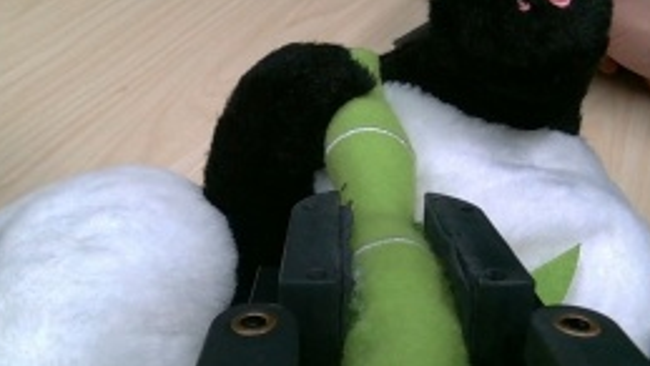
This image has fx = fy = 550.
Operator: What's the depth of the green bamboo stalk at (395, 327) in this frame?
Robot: Roughly 7.3 centimetres.
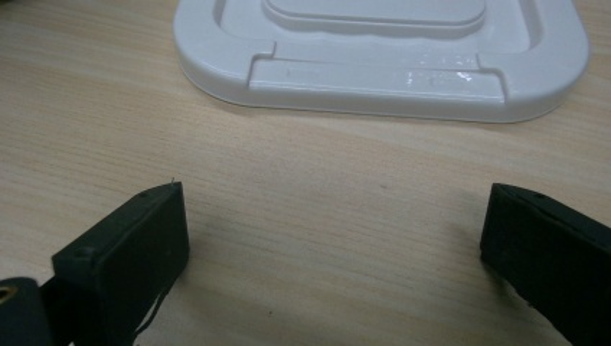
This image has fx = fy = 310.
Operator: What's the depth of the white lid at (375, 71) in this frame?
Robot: Roughly 11.7 centimetres.
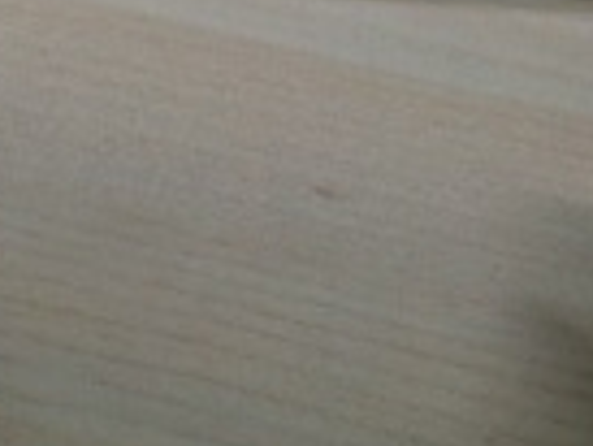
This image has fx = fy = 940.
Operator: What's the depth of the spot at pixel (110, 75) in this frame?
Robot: Roughly 11.2 centimetres.
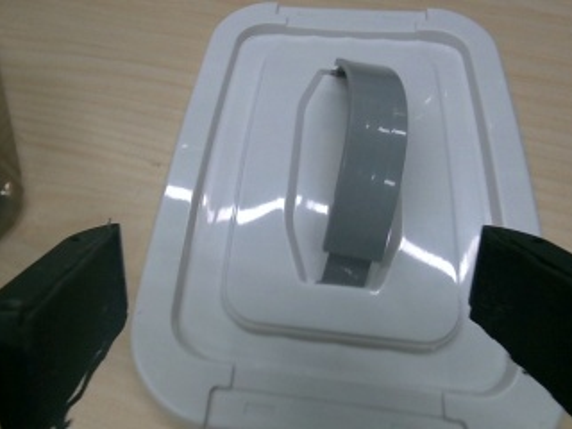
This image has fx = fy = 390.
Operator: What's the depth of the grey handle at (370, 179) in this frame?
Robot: Roughly 15.5 centimetres.
